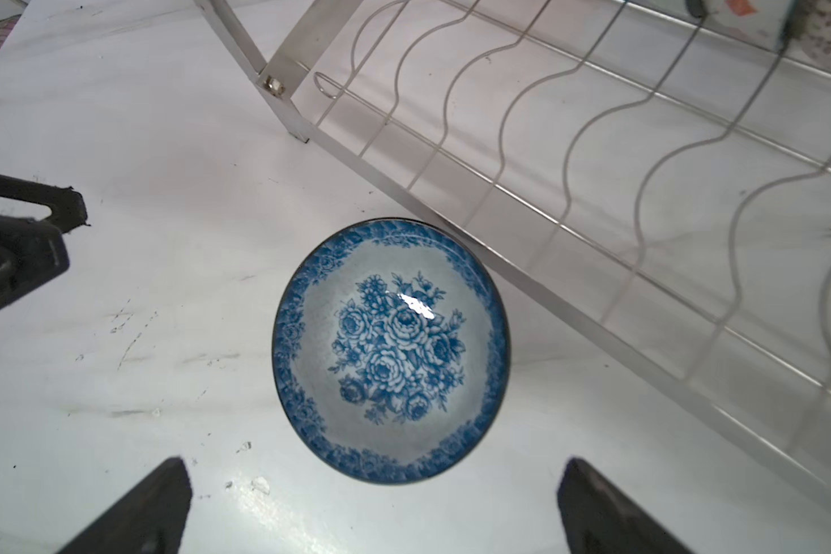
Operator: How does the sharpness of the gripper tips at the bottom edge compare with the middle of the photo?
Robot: The gripper tips are blurry, while the middle of the photo is sharper.
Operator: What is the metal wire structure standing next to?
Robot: A round patterned bowl
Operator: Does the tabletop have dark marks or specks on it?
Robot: Yes, it does
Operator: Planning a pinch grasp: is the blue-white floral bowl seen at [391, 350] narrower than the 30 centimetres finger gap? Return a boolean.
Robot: True
